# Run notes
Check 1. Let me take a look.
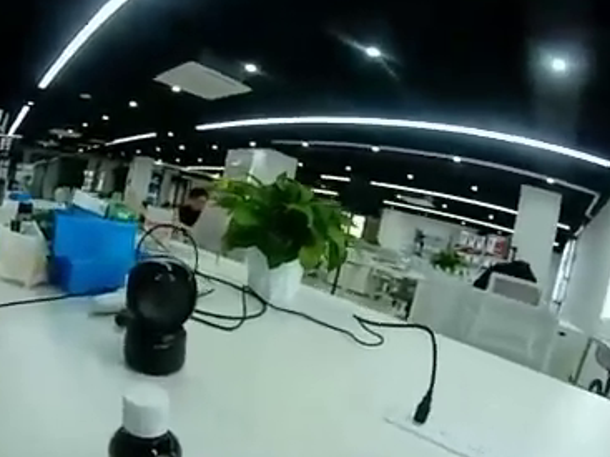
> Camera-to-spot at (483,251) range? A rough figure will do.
4.9 meters
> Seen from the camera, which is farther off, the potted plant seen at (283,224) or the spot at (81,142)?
the spot at (81,142)
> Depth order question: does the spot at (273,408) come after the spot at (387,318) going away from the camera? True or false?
false
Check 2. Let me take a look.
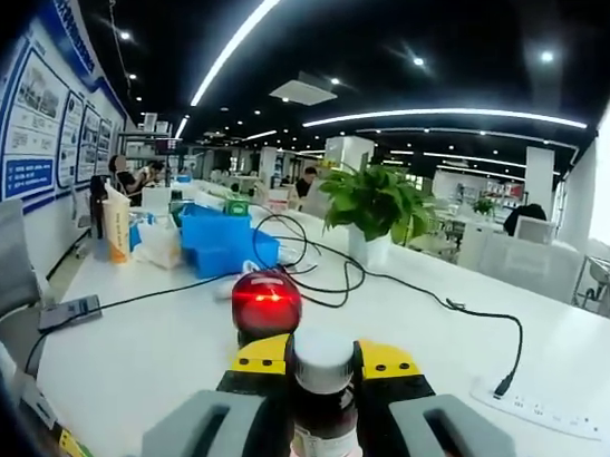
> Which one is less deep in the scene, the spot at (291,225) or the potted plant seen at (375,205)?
the potted plant seen at (375,205)
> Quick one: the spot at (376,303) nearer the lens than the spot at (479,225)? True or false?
true
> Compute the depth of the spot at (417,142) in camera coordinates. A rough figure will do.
4.8 meters
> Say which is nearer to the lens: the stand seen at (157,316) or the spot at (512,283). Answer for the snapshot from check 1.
the stand seen at (157,316)
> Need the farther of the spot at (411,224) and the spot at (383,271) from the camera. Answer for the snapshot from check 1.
the spot at (411,224)
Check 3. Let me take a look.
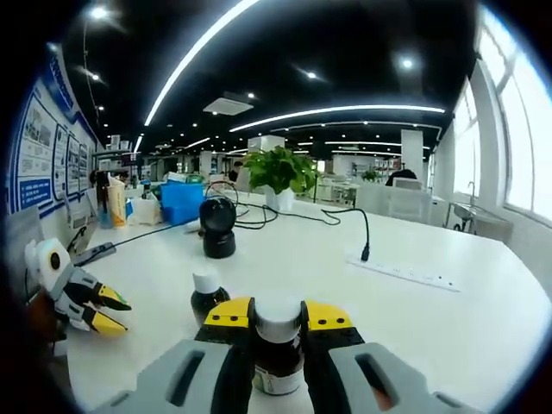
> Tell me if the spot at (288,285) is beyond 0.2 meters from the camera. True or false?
true
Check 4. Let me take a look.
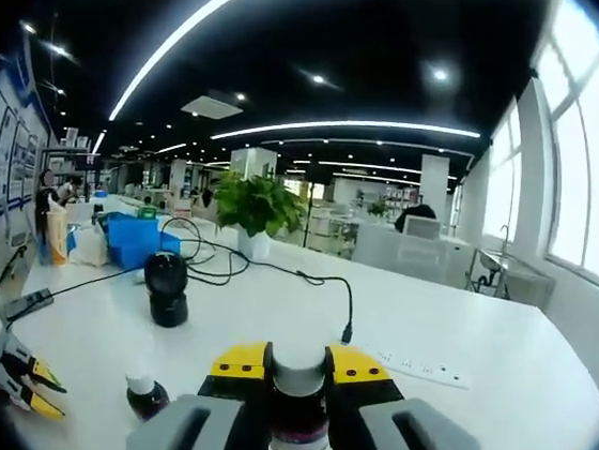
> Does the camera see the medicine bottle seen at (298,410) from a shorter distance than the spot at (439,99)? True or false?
true
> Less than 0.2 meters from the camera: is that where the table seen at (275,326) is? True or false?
false
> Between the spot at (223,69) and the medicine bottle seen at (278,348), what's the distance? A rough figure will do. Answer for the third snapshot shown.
3.7 meters
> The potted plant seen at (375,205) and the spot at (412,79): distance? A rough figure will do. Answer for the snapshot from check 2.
3.3 meters
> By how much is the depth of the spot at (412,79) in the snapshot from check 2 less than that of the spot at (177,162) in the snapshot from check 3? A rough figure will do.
2.6 meters
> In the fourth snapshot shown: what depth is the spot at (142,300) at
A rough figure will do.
0.4 meters
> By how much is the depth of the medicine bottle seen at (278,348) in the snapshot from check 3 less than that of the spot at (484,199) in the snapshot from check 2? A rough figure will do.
2.7 meters
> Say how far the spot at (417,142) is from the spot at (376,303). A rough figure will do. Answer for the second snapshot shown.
5.4 meters
